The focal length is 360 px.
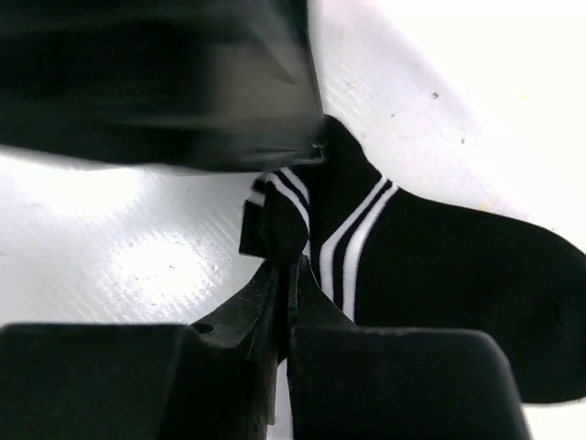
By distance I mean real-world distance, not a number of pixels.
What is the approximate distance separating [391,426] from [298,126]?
0.091m

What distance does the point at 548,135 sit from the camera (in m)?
0.169

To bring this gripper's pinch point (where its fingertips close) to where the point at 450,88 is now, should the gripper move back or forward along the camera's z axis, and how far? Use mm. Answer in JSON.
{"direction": "forward", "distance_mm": 21}

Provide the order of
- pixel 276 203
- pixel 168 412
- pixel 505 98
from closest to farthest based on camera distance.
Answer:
pixel 168 412 → pixel 276 203 → pixel 505 98

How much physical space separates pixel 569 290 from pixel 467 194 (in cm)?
6.1

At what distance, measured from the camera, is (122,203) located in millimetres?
163

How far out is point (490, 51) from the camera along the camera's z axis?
0.564 feet

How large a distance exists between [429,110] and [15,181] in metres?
0.194

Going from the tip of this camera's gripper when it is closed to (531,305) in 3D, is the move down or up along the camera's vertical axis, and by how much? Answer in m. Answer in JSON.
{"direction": "down", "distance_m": 0.020}

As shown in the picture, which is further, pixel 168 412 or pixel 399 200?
pixel 399 200

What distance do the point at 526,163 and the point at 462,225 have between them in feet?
0.146

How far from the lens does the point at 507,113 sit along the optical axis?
0.170 meters

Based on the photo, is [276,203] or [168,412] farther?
[276,203]

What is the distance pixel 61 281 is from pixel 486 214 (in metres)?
0.194

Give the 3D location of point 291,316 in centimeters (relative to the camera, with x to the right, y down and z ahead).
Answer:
(-0.2, 2.3, 8.4)

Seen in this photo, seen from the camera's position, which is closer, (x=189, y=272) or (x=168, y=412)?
(x=168, y=412)

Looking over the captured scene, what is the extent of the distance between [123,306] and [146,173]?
6.0cm

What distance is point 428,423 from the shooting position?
0.029 m

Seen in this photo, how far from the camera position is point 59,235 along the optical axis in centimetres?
16.1

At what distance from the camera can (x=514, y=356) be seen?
0.154 metres

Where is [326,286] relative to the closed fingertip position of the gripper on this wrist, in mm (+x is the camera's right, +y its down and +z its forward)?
(17, 11, 9)

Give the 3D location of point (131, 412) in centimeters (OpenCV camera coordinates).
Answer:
(-1.4, 1.6, 2.9)

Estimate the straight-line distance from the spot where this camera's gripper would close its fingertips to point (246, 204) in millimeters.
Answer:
34

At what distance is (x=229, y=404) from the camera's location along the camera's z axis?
0.174 feet

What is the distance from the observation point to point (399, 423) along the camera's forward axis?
2.9 centimetres

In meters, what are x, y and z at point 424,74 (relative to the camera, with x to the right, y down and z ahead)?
(0.059, -0.068, 0.170)

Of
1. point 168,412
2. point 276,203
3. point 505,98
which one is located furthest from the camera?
point 505,98
